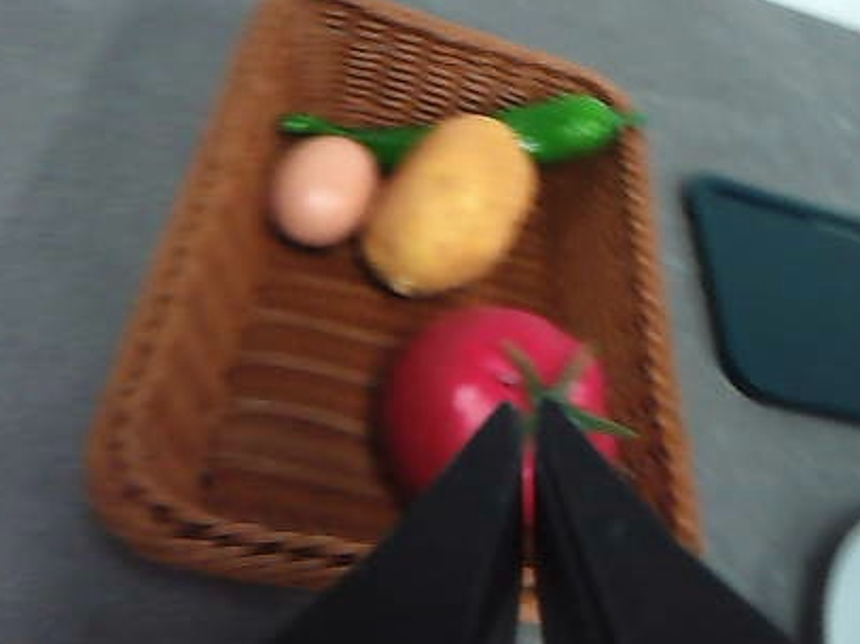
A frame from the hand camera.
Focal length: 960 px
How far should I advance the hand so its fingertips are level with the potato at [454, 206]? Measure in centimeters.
25.5 cm.
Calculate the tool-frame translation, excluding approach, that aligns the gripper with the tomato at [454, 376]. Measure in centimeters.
2.6 cm to the left, 9.6 cm down.
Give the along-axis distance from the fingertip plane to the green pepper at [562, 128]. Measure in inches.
13.7 in.
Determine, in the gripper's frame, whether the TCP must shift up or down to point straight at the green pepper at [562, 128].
Down.
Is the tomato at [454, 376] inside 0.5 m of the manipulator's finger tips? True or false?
True.
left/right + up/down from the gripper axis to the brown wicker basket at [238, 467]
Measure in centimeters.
10.3 cm to the left, 13.7 cm down.
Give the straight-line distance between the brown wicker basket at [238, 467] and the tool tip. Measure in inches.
9.8 in.
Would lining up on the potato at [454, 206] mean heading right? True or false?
False.
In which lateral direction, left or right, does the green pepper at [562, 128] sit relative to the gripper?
Right.
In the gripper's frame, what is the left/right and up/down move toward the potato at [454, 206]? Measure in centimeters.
3.1 cm to the left, 6.7 cm down.
